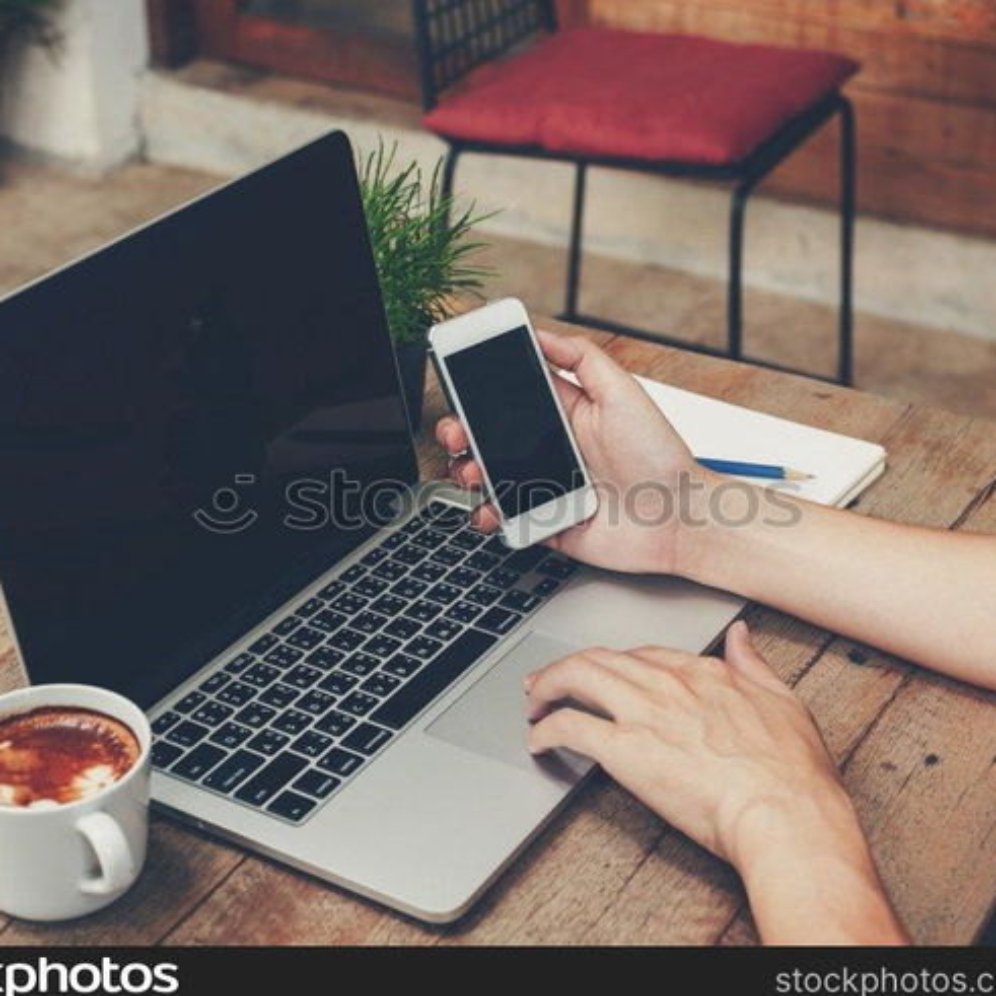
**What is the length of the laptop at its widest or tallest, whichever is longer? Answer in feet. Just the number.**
1.2

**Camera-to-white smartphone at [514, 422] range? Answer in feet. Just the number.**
4.3

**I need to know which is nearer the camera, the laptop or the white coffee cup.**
white coffee cup

